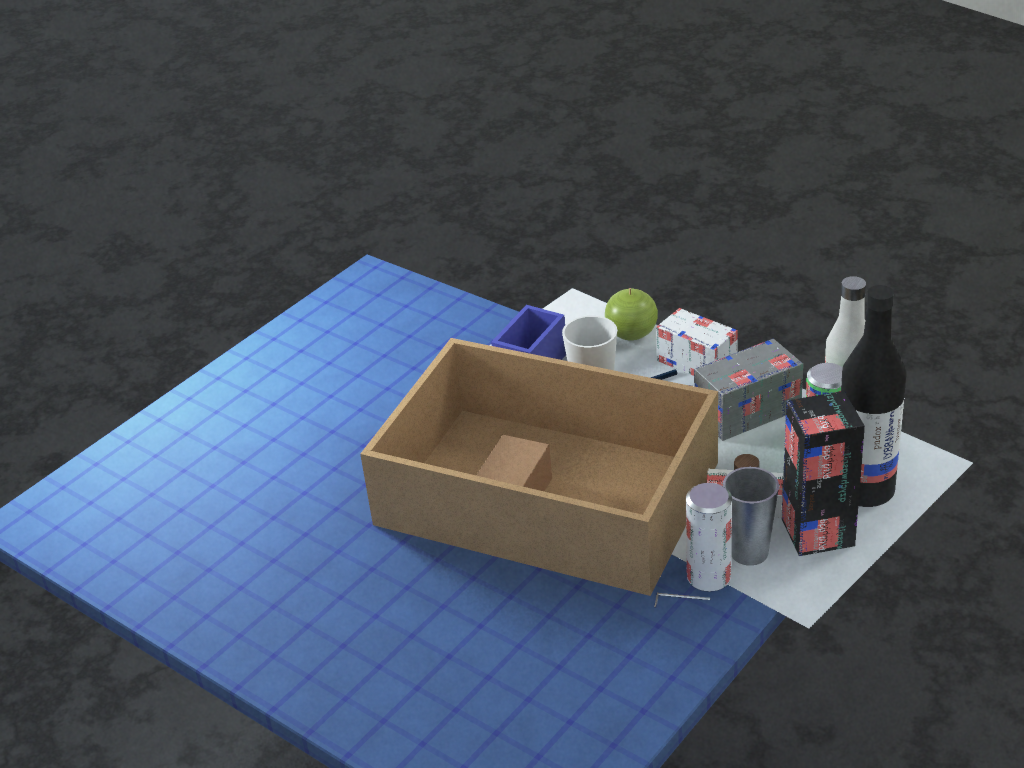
Any idea how far the spot at (757, 481) is from the can @ (708, 536) (metres)? Answer in a sentence.

I get 0.12 m.

Any idea how far the bottle @ (877, 398) is from the box @ (693, 341) (metres)? Answer in a sentence.

I get 0.37 m.

Any idea how far the spot at (481, 366) is from the cup @ (751, 513) (metres)? Answer in a sentence.

I get 0.46 m.

